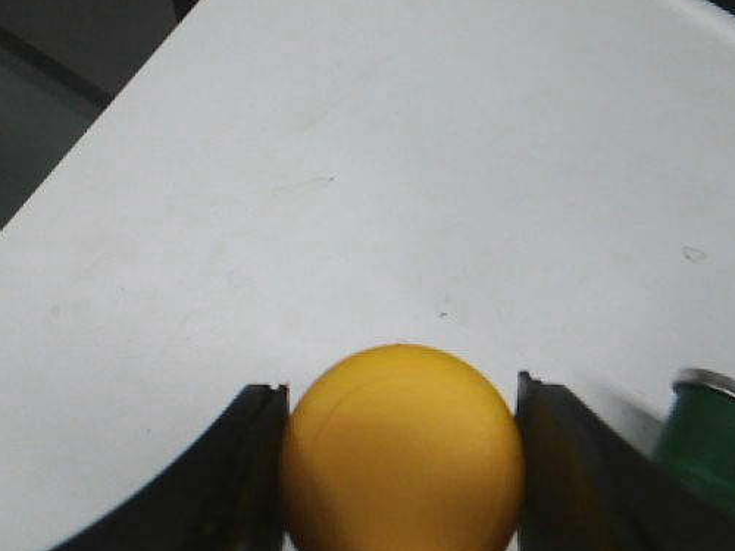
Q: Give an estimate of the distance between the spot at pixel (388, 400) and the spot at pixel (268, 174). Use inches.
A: roughly 7.6 in
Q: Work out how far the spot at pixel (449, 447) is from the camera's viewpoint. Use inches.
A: 4.4 in, roughly.
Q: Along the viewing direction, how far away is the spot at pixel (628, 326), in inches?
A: Around 11.2 in.
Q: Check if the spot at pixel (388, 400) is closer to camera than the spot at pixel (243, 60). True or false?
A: True.
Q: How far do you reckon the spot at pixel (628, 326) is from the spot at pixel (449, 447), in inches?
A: My estimate is 7.7 in.
